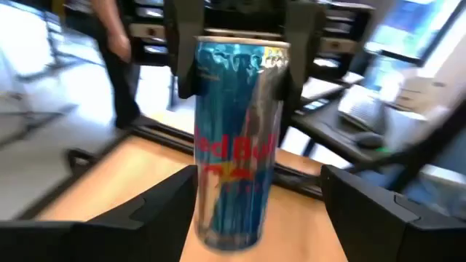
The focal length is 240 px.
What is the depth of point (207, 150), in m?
0.118
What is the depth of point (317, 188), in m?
0.669
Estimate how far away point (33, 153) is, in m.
1.600
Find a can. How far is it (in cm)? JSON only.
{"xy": [242, 64], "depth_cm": 9.9}
